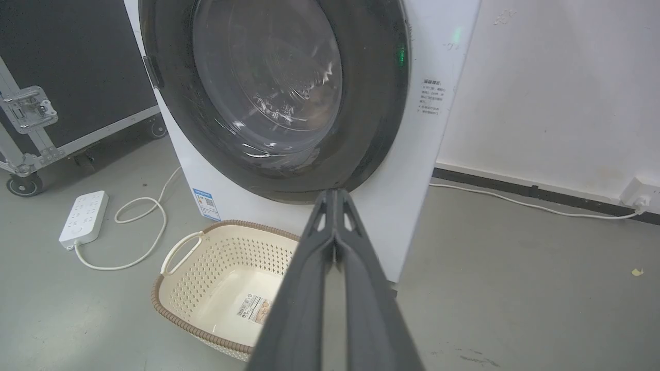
range to the door near [268, 77]	47 cm
range to the surface at [395, 270]	58 cm
range to the surface at [147, 101]	114 cm
range to the surface at [112, 181]	100 cm
range to the surface at [240, 323]	55 cm
range to the surface at [129, 337]	53 cm
